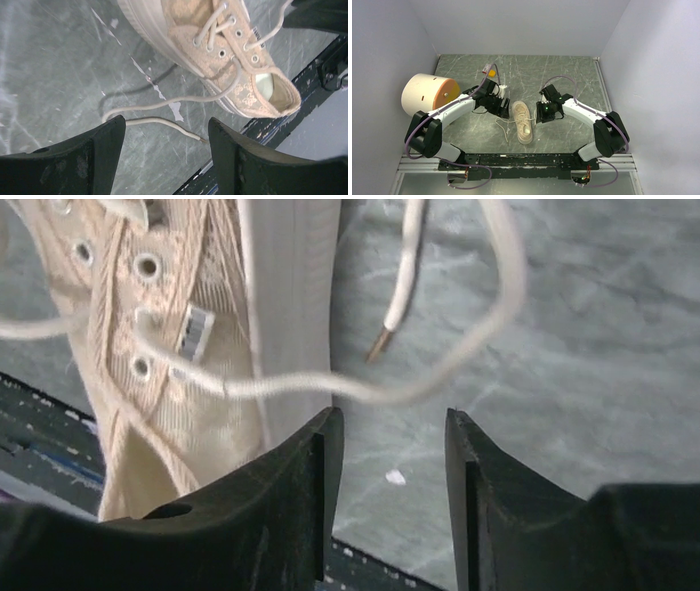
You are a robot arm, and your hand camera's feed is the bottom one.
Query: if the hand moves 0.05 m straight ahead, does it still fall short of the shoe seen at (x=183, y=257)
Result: No.
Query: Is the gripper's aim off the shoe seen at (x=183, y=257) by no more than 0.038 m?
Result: No.
